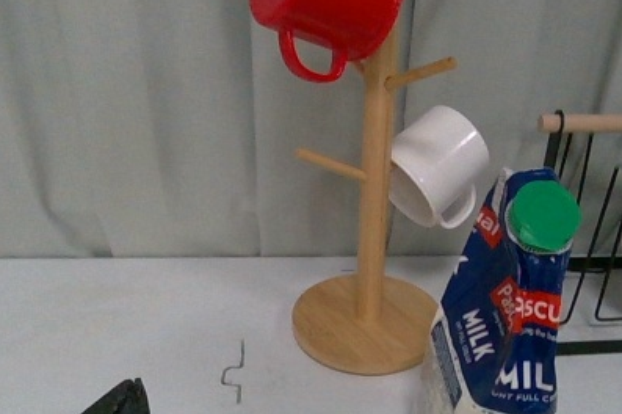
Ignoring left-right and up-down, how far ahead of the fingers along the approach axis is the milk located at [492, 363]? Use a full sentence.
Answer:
The forward offset of the milk located at [492, 363] from the gripper's fingertips along the tool axis is 0.157 meters.
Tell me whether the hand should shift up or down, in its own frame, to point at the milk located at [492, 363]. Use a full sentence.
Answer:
For pointing at the milk located at [492, 363], the required vertical shift in gripper coordinates is down.
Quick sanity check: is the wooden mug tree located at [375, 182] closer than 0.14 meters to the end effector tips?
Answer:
No.
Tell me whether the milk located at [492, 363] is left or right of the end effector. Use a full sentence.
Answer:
To reach the milk located at [492, 363], the hand has to go right.
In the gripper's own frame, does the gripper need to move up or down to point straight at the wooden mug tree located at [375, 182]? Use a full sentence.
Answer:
In the end effector's frame, the vertical direction toward the wooden mug tree located at [375, 182] is down.
